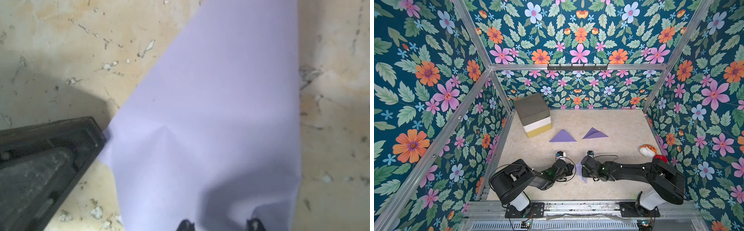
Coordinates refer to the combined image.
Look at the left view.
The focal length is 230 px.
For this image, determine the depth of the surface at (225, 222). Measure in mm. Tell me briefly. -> In camera coordinates, the surface at (225, 222) has a depth of 100 mm.
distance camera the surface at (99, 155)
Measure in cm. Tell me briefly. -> Seen from the camera, the surface at (99, 155) lies at a depth of 12.9 cm.
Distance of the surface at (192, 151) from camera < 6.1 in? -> yes
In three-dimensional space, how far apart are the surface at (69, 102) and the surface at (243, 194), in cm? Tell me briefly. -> The surface at (243, 194) lies at a distance from the surface at (69, 102) of about 10.2 cm.
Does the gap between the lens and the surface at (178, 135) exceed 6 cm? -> yes
